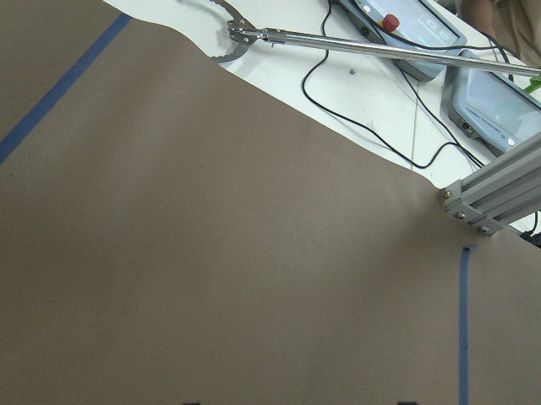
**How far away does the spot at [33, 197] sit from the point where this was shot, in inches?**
10.1 in

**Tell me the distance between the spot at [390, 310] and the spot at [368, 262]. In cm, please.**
4.4 cm

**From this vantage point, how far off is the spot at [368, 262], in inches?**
13.7 in

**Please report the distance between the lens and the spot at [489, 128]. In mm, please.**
711 mm

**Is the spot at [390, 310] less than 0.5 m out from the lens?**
Yes

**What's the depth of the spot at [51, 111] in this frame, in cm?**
28.7 cm

